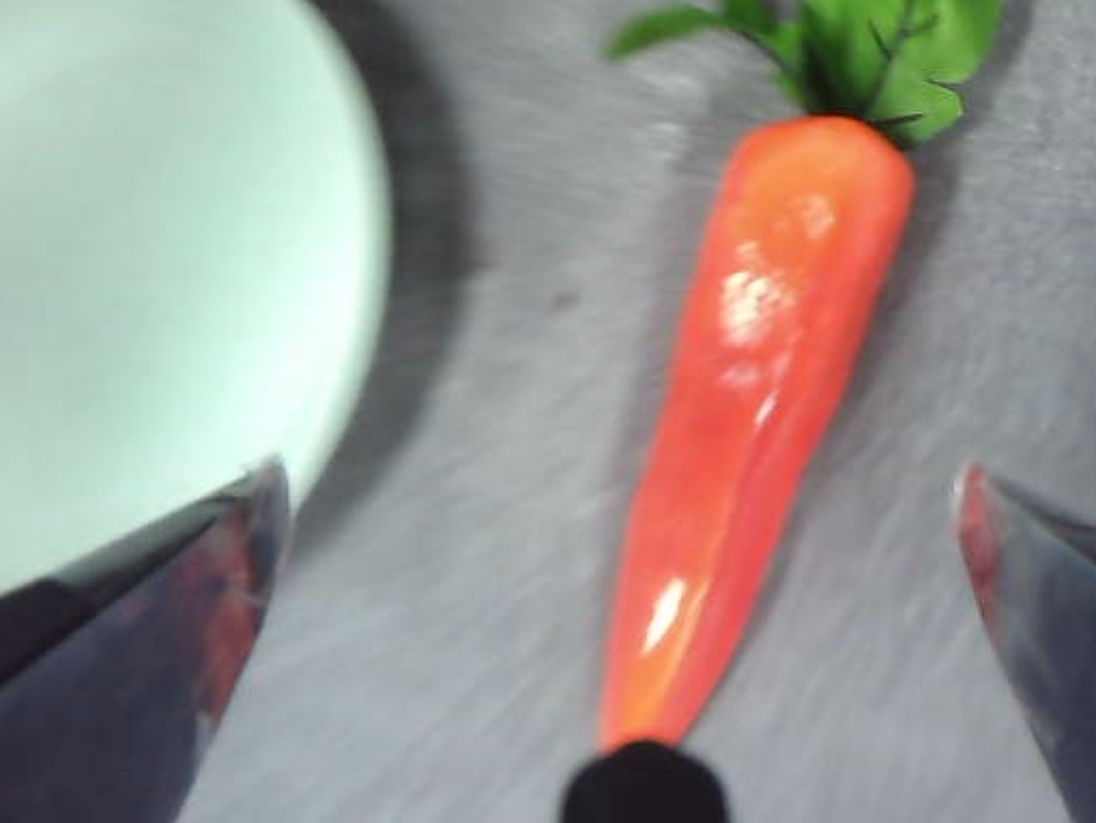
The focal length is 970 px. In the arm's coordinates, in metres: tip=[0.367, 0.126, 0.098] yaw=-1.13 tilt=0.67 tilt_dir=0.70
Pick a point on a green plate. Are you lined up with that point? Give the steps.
Green plate: pixel (162, 179)
Where the gripper would land if lowered straight down: (686, 516)
Gap right in the image ≈ -0.145 m
Gap up in the image ≈ 0.089 m
Image right, in the arm's axes = (cos(yaw), sin(yaw)) = (cos(-1.13), sin(-1.13)) = (0.427, -0.904)
Image up, in the arm's axes = (-sin(yaw), cos(yaw)) = (0.904, 0.427)
Move = gap right × image right + gap up × image up = -0.145 × (0.427, -0.904) + 0.089 × (0.904, 0.427) = (0.019, 0.169) m
Goal = tip + move = (0.367, 0.126) + (0.019, 0.169) = (0.386, 0.295) m
Distance to move = √(0.019² + 0.169²) = 0.170 m
Lined up (within 0.02 m)? 0.170 ≥ 0.02, so no
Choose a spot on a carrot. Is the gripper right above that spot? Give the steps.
Carrot: pixel (811, 211)
Where the gripper would land if lowered straight down: (686, 516)
Gap right in the image ≈ 0.026 m
Gap up in the image ≈ 0.057 m
Image right, in the arm's axes = (cos(yaw), sin(yaw)) = (cos(-1.13), sin(-1.13)) = (0.427, -0.904)
Image up, in the arm's axes = (-sin(yaw), cos(yaw)) = (0.904, 0.427)
Move = gap right × image right + gap up × image up = 0.026 × (0.427, -0.904) + 0.057 × (0.904, 0.427) = (0.063, 0.001) m
Goal = tip + move = (0.367, 0.126) + (0.063, 0.001) = (0.430, 0.127) m
Distance to move = √(0.063² + 0.001²) = 0.063 m
Lined up (within 0.02 m)? 0.063 ≥ 0.02, so no
